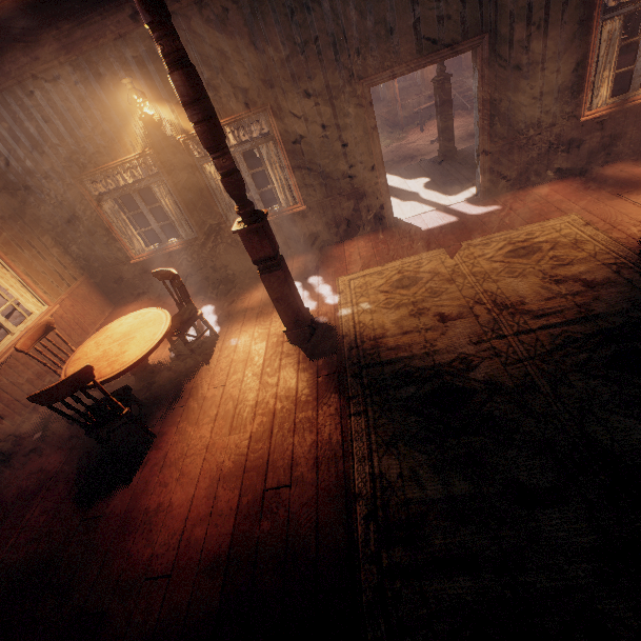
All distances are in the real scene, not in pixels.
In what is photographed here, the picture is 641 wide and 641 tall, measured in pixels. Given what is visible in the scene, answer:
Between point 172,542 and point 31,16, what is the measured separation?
5341 millimetres

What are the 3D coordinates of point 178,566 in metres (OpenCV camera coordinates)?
(-1.15, 2.00, 2.75)

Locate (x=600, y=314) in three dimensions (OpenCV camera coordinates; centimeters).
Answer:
(275, -6, 328)

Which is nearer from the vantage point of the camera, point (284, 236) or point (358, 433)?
point (358, 433)

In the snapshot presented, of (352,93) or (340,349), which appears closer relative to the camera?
(340,349)

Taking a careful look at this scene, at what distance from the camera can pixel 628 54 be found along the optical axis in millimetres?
13551

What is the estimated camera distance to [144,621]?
8.29 feet

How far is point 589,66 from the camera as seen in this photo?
470cm

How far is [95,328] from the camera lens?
671 cm

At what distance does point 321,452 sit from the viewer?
10.3 ft

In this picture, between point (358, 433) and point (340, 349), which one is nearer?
point (358, 433)

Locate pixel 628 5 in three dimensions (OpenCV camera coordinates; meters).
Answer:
(4.06, -4.14, 4.37)

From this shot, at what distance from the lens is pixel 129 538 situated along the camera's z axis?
121 inches

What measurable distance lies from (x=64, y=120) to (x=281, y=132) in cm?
332

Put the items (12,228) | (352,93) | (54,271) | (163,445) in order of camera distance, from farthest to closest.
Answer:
(54,271) → (12,228) → (352,93) → (163,445)

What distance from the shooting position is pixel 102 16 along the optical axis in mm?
4255

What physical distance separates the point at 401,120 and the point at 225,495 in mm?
16306

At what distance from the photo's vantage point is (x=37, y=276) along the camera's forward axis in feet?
19.2

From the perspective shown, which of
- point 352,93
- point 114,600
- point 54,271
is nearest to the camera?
point 114,600

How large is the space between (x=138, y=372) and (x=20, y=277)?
3.02 meters

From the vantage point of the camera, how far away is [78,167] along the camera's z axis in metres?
5.62

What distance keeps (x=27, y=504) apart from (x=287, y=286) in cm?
375

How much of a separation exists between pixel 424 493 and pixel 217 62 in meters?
5.86
